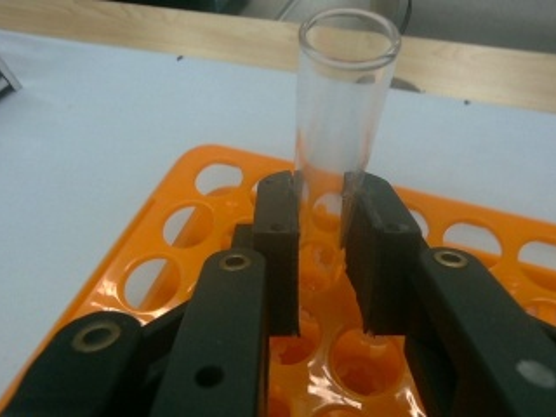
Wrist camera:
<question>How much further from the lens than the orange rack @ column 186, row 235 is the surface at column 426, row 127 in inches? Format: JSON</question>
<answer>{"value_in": 3.4}</answer>
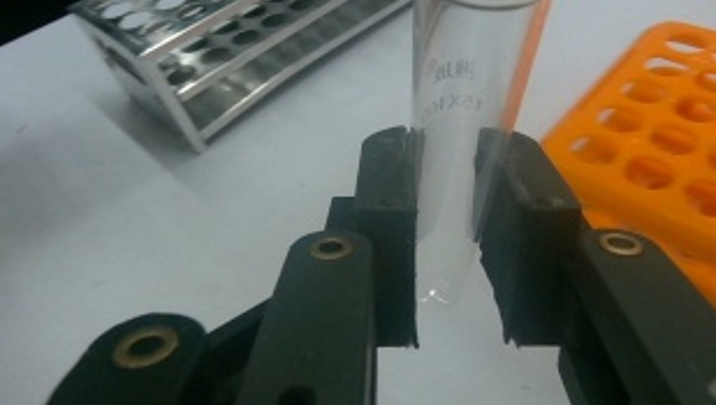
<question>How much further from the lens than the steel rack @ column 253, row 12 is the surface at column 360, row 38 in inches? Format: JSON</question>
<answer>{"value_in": 2.1}</answer>
